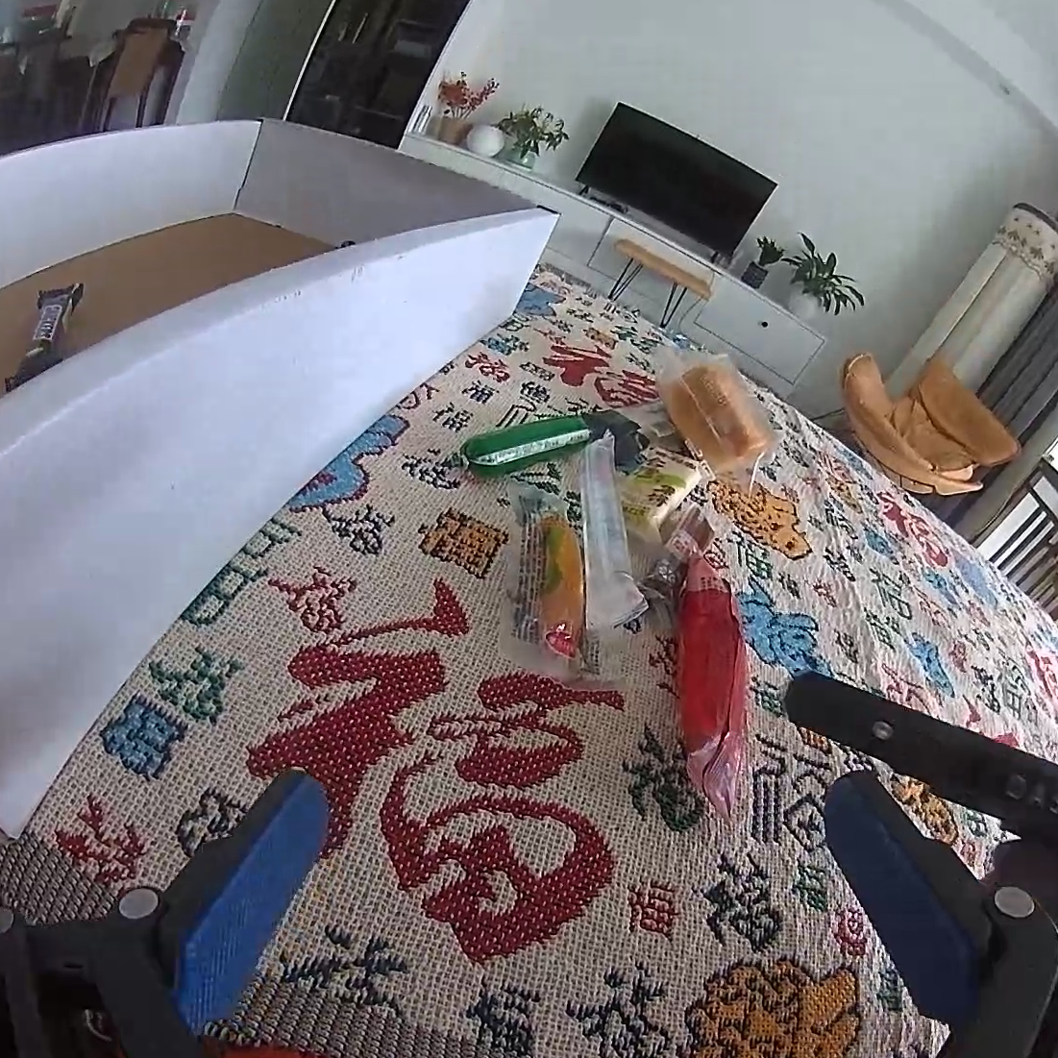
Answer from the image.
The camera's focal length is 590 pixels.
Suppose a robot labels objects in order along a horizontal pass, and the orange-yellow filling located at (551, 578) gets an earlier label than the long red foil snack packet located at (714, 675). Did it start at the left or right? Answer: left
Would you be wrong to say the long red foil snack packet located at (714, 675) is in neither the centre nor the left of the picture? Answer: no
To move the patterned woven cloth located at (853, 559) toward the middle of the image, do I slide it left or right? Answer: left
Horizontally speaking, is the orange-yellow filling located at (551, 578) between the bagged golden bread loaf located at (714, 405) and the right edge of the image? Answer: no
